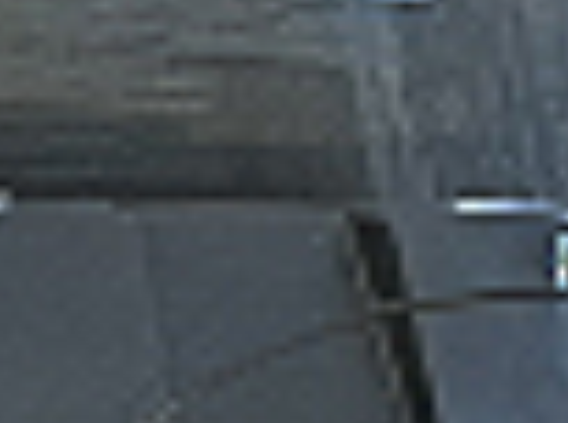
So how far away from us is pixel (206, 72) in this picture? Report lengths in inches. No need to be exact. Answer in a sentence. The depth is 42 in.
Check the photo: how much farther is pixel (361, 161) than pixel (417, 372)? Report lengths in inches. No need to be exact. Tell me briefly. 14 in.
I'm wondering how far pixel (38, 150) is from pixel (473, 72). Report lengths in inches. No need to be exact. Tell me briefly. Close to 21 in.
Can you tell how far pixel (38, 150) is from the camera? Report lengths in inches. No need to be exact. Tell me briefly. Somewhere near 38 in.
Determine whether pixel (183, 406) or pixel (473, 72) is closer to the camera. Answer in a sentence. Pixel (183, 406) is closest.
